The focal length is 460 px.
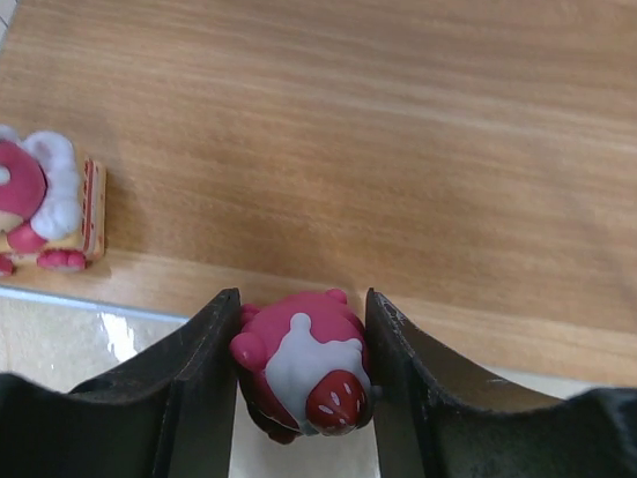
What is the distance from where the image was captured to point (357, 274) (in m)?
0.173

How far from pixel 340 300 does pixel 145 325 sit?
8.3 cm

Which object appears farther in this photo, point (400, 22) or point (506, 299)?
point (400, 22)

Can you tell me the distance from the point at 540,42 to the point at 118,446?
0.225 m

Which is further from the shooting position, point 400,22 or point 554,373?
point 400,22

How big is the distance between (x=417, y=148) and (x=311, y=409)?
0.121 m

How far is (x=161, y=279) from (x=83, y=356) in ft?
0.140

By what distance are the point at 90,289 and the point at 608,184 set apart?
0.209 m

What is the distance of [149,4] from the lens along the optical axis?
198 mm

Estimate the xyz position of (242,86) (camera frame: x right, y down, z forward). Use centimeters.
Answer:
(-3.2, -6.4, 19.0)

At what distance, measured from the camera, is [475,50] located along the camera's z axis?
0.659 ft

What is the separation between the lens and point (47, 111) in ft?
0.600

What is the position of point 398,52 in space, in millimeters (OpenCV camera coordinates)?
(35, -81, 198)

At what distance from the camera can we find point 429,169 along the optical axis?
0.608ft

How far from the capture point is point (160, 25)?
19.6cm

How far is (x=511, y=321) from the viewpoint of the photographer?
171 mm

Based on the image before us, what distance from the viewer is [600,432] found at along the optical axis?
36 mm

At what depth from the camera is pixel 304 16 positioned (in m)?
0.201

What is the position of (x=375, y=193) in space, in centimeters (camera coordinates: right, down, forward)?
(2.2, -1.8, 18.1)

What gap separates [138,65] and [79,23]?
3.4 centimetres
